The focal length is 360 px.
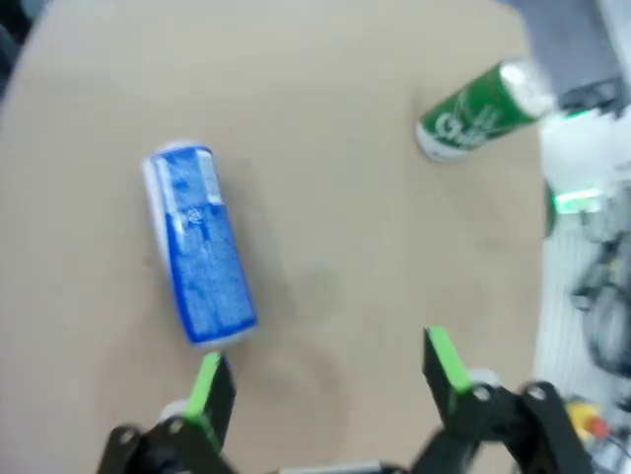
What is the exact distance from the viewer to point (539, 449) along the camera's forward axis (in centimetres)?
7.2

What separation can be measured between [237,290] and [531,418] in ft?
0.599

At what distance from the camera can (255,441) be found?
26.9cm

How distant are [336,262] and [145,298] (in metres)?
0.162

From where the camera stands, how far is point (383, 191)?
334 millimetres

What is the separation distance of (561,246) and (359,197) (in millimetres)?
415

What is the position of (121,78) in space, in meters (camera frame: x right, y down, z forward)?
(-0.166, -0.147, 0.262)

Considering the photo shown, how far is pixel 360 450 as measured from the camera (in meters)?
0.299

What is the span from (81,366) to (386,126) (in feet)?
1.165

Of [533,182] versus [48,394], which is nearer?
[48,394]

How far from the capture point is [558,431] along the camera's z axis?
0.229ft

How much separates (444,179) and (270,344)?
0.246m

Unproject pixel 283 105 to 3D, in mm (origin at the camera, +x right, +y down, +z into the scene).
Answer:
(-24, -127, 309)

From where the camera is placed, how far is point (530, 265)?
1.309 feet

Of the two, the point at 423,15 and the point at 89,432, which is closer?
the point at 89,432

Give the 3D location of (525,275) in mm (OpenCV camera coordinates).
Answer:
(273, 38, 393)

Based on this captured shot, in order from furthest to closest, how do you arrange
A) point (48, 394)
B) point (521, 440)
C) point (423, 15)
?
point (423, 15)
point (48, 394)
point (521, 440)

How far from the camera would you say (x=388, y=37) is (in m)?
0.364

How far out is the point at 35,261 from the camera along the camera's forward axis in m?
0.225

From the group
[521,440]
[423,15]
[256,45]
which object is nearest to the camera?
[521,440]

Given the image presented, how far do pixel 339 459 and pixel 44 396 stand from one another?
0.266 metres

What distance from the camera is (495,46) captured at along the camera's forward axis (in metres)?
0.432

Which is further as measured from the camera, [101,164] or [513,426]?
[101,164]
